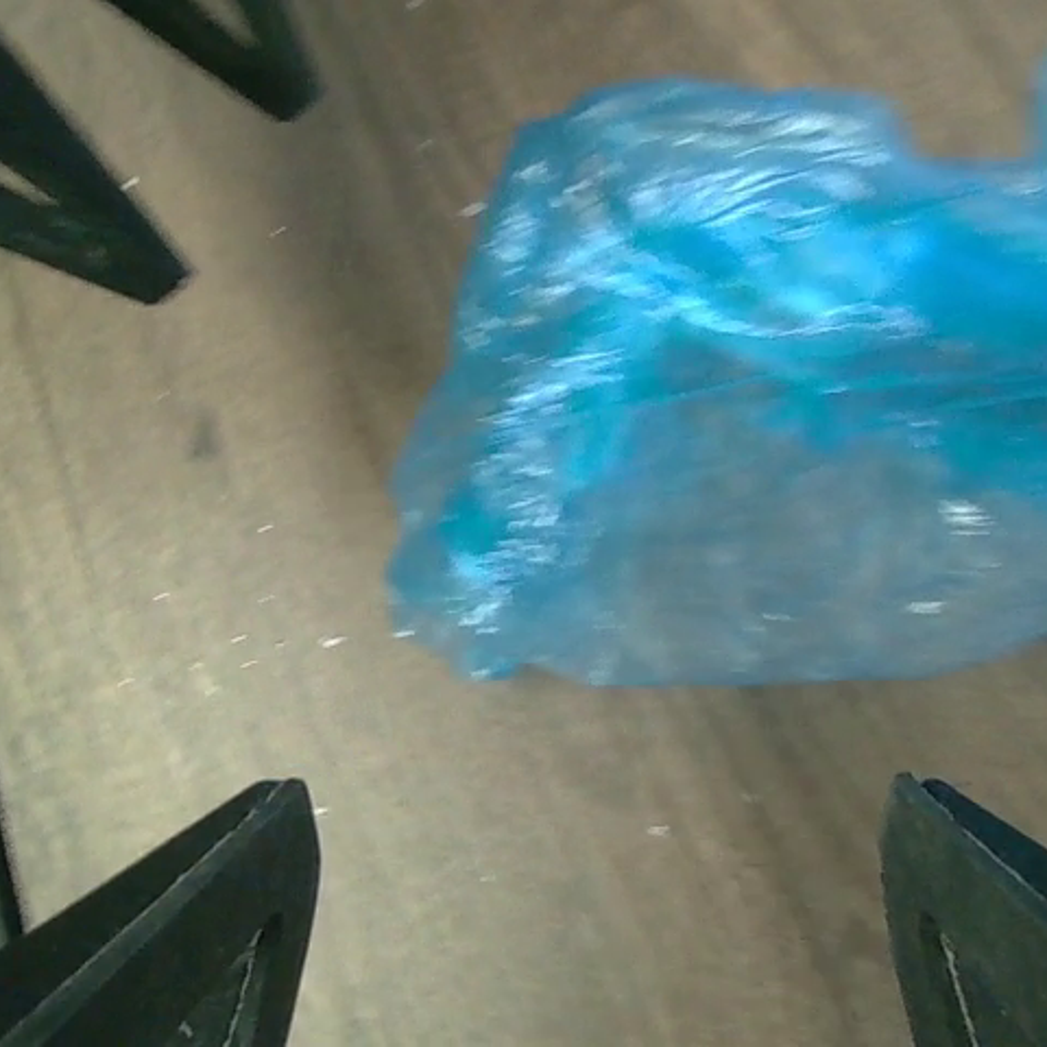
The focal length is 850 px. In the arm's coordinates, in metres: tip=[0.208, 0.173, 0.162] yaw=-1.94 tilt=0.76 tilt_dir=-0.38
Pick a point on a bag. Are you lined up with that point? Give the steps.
Bag: pixel (716, 299)
Where the gripper would land if lowered vertically: (591, 819)
Gap right in the image ≈ 0.027 m
Gap up in the image ≈ 0.115 m
Image right, in the arm's axes = (cos(yaw), sin(yaw)) = (cos(-1.94), sin(-1.94)) = (-0.361, -0.933)
Image up, in the arm's axes = (-sin(yaw), cos(yaw)) = (0.933, -0.361)
Move = gap right · image right + gap up · image up = 0.027 · (-0.361, -0.933) + 0.115 · (0.933, -0.361) = (0.098, -0.067) m
Goal = tip + move = (0.208, 0.173) + (0.098, -0.067) = (0.306, 0.106) m
Length of the move = √(0.098² + (-0.067)²) = 0.119 m
Lined up (within 0.02 m)? 0.119 ≥ 0.02, so no
